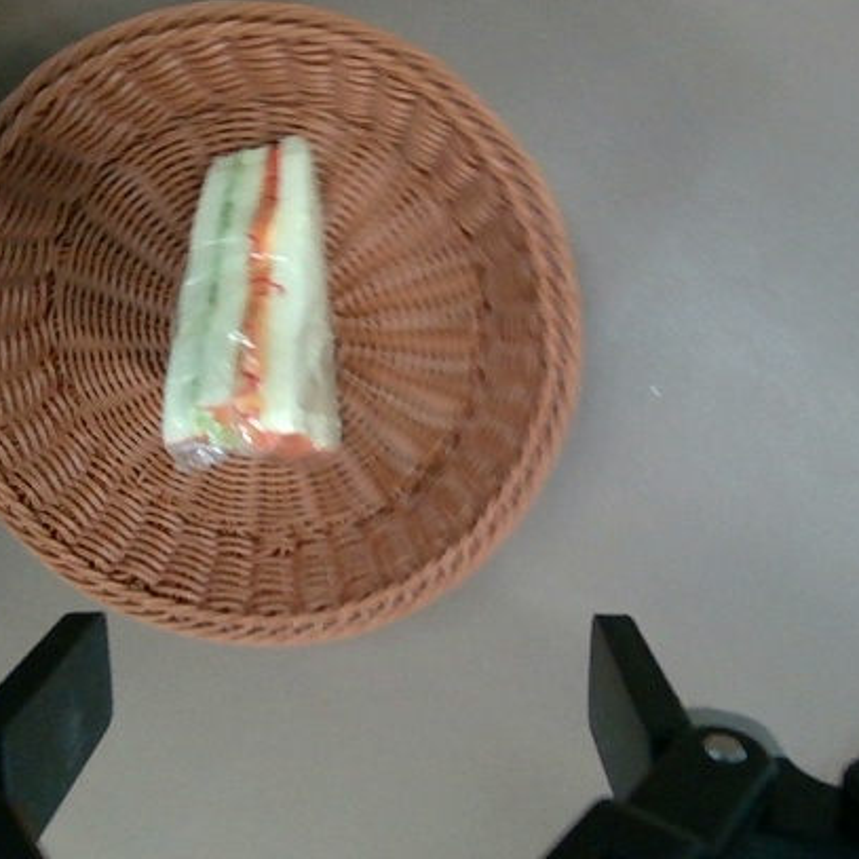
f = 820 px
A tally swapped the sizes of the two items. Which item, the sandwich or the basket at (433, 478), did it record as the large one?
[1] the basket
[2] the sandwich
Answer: 2
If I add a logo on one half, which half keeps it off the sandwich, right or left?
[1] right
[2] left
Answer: 1
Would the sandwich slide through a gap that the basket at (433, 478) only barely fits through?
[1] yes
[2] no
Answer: 1
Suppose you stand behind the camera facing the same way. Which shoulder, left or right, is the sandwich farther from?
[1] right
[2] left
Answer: 1
